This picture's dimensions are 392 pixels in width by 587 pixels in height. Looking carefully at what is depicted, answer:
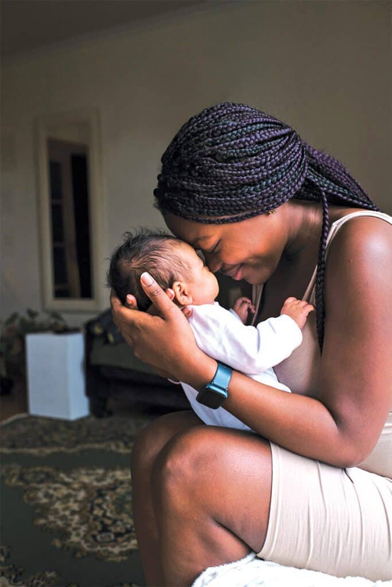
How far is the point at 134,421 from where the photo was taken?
3865 millimetres

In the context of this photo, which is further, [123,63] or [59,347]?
[123,63]

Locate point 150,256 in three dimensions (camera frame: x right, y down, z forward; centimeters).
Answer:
(-10, -8, 127)

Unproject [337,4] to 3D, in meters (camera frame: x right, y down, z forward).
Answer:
(0.90, -1.85, 3.80)

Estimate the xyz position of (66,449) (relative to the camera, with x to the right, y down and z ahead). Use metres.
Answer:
(-0.73, 0.88, 3.36)

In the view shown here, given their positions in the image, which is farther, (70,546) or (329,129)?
(329,129)

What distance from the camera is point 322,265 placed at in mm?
1084

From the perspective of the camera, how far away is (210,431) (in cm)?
102

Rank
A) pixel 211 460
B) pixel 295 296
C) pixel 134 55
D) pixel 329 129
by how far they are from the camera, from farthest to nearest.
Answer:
1. pixel 134 55
2. pixel 329 129
3. pixel 295 296
4. pixel 211 460

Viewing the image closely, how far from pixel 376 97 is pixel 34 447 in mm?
2973

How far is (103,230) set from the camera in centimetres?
508

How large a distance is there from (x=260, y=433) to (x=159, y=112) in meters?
4.12

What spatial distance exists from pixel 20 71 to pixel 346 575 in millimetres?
5576

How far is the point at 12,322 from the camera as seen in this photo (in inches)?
212

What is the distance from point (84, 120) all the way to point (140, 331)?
4.41 m

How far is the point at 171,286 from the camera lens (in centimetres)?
129

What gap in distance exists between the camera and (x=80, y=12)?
4566 mm

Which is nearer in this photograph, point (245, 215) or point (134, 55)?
point (245, 215)

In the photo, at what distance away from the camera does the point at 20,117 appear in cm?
559

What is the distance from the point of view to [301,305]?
1.15 metres

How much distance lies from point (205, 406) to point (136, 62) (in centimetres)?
428

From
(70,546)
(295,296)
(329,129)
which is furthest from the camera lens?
(329,129)

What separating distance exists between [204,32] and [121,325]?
385 centimetres
